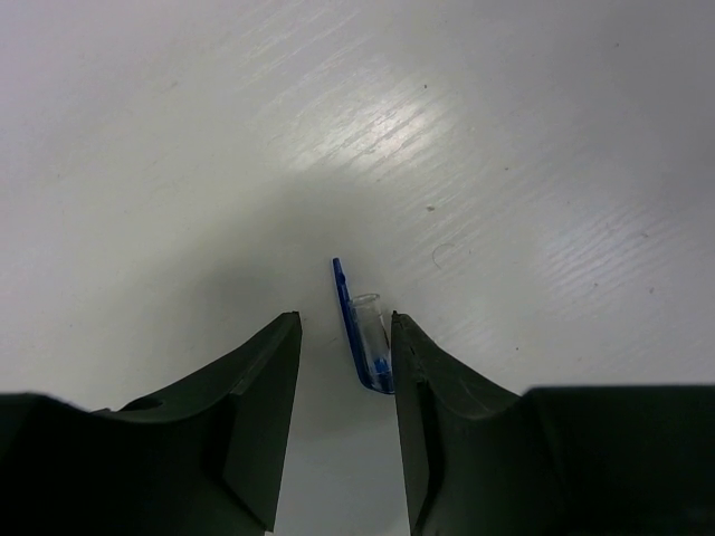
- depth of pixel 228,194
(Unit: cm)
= 14.1
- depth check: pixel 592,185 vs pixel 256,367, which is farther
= pixel 592,185
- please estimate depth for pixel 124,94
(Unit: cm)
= 13.5
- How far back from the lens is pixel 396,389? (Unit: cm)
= 12.7
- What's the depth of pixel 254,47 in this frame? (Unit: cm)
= 13.4
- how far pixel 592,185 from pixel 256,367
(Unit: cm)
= 12.3
